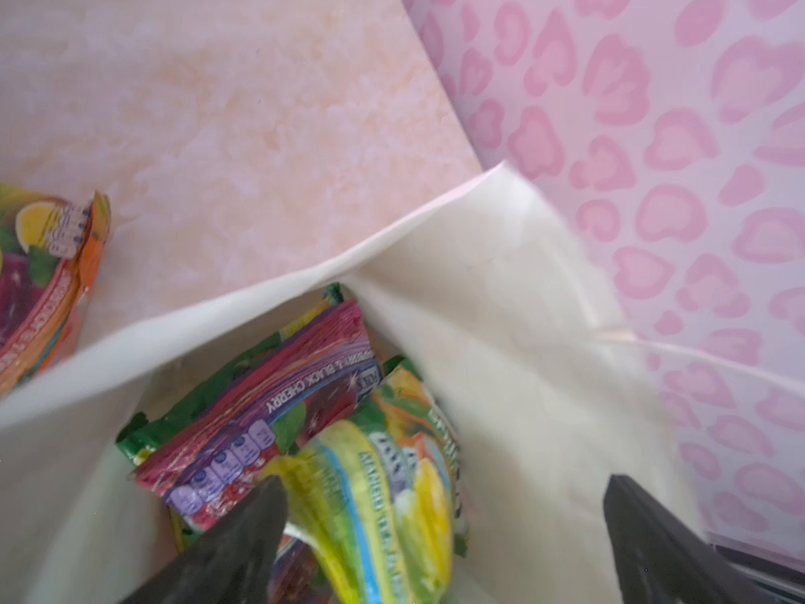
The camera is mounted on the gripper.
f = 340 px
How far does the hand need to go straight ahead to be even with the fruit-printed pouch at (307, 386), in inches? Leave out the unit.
3.1
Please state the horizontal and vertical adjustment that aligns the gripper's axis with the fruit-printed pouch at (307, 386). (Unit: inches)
2.7 left, 1.1 down
